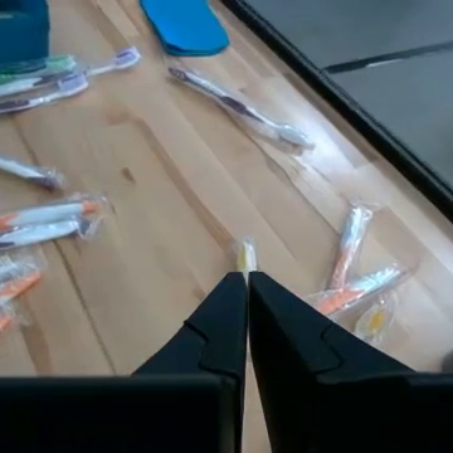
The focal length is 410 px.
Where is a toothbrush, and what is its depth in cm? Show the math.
Position in the image: (288, 134)
Opposite edges: (169, 69), (312, 146)
Size in the image = sqrt((312 - 169)^2 + (146 - 69)^2) = 162 px
Physical size ≈ 19.1 cm
Depth = focal length * physical size / size in the image = 410 * 19.1 / 162 = 48.3 cm
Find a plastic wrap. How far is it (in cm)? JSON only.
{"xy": [45, 176], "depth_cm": 35.8}
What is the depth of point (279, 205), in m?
0.395
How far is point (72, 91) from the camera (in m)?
0.435
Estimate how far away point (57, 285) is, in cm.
30.6
